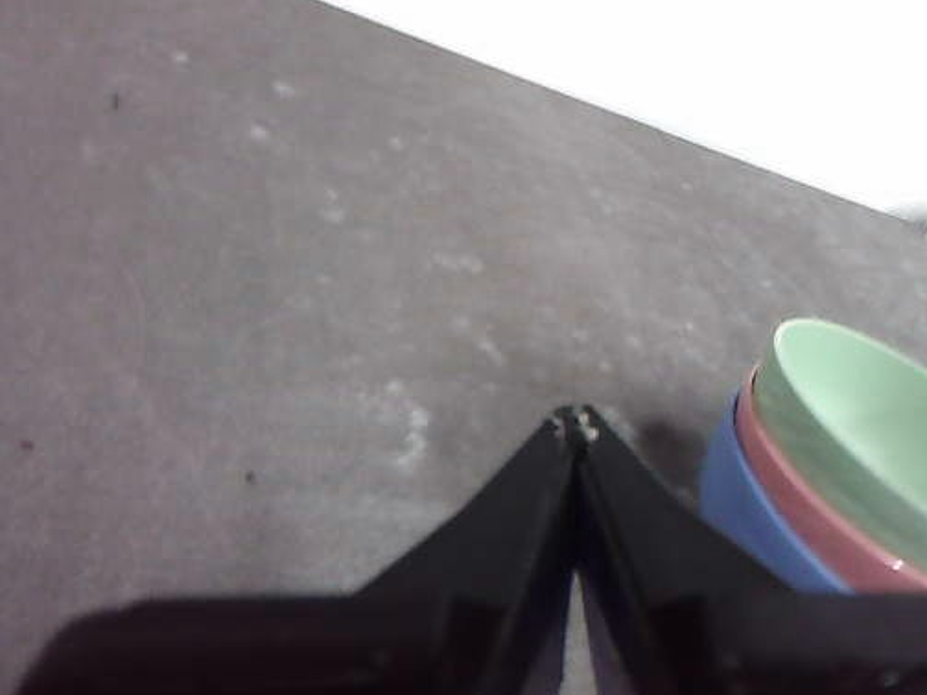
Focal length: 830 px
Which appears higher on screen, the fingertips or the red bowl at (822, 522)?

The fingertips.

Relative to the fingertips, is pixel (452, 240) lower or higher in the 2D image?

Higher.

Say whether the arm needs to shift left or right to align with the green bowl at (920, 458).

Right.

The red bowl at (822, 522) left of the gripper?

No.

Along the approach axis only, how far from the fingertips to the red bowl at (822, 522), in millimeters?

Approximately 143 millimeters.

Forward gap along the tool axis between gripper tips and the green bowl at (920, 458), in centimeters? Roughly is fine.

Approximately 25 centimeters.

